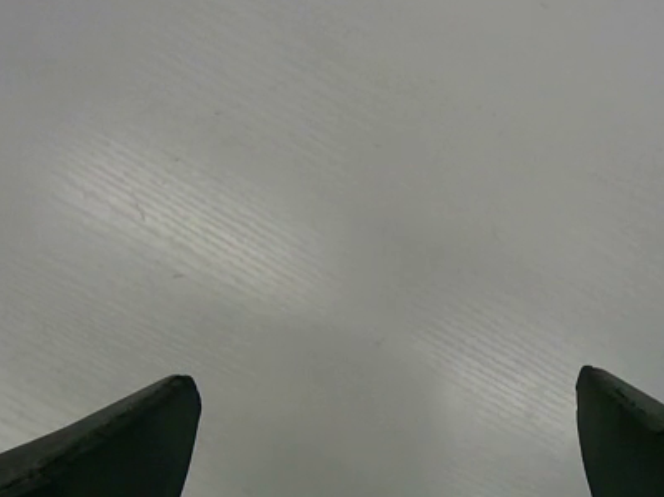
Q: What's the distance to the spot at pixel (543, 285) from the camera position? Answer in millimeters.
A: about 268 millimeters
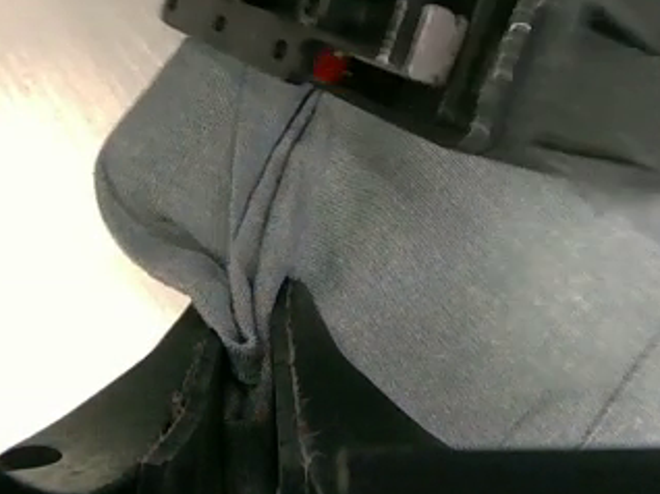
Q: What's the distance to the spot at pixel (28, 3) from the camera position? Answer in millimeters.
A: about 206 millimeters
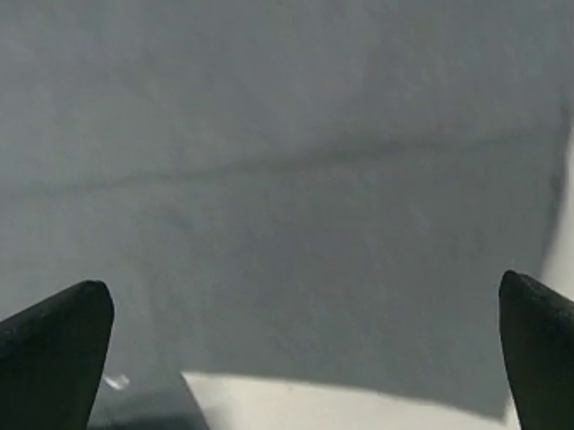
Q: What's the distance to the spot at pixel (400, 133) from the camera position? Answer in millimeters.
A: about 276 millimeters
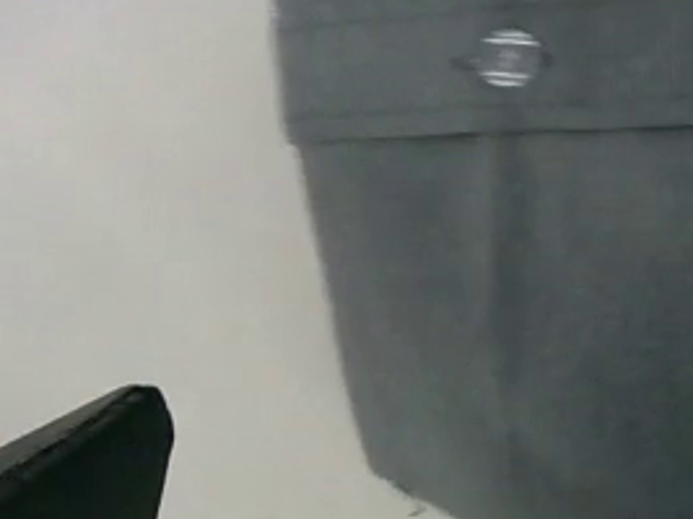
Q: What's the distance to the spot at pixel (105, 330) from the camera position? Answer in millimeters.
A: about 374 millimeters
